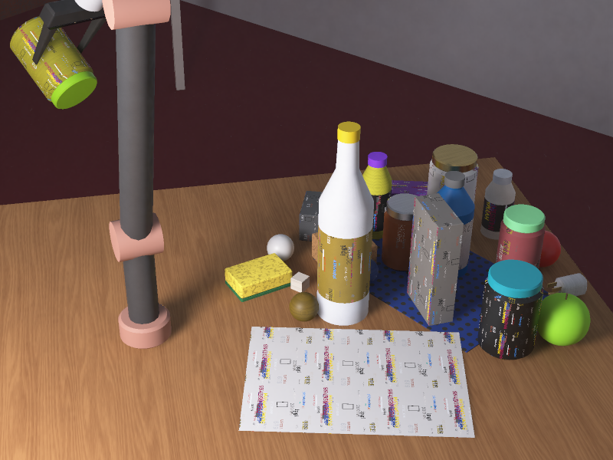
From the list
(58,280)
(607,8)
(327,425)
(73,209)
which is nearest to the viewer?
(327,425)

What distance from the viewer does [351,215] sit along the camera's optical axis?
1356 millimetres

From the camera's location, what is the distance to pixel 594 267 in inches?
124.02

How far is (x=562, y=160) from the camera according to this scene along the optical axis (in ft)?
12.227

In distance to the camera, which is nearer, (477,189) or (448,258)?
(448,258)

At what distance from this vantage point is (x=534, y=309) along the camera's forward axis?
134.9 centimetres

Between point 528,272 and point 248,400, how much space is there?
411 mm

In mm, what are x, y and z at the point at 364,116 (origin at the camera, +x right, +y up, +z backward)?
(230, 453, -4016)

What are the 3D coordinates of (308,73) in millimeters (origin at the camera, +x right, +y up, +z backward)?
(8, 676, -4356)

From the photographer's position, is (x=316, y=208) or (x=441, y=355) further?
(x=316, y=208)

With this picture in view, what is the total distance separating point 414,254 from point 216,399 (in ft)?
1.187

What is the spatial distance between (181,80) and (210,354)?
2.909m

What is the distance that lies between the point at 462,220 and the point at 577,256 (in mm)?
1820

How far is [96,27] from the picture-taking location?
65.70 inches

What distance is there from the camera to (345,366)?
1.380m

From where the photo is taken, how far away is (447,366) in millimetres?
1381

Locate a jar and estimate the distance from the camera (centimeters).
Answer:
[510, 310], 134.1 centimeters

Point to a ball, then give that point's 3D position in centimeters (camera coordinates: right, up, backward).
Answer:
(303, 307), at (-0.4, -11.0, -143.7)

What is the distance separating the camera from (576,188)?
3.555 meters
